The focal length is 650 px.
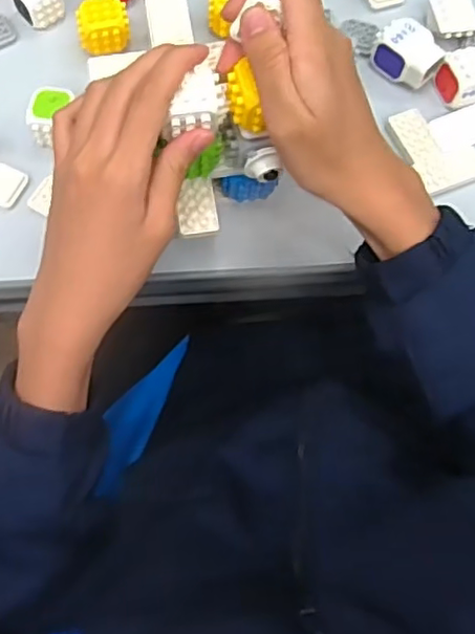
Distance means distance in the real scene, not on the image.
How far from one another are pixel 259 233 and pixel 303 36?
0.161m

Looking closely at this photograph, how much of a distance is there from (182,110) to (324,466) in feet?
0.772

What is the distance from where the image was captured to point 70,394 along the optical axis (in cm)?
34.0

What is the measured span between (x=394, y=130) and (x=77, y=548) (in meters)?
0.332

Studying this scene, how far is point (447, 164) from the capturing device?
442 mm

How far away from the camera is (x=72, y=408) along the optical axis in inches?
13.59

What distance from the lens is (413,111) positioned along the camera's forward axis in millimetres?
456

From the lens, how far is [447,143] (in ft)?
1.481

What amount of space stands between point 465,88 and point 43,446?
1.177ft

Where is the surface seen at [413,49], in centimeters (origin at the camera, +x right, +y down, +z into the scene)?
(12.2, -18.9, 44.5)

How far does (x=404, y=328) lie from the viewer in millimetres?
369

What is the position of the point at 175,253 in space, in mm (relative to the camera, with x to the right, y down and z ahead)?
(-43, -46, 439)

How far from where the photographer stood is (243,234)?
43.9cm

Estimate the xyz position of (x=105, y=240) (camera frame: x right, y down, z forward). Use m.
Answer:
(-0.067, -0.040, 0.317)

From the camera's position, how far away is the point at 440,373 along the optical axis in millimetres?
370

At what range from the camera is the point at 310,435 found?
443 mm
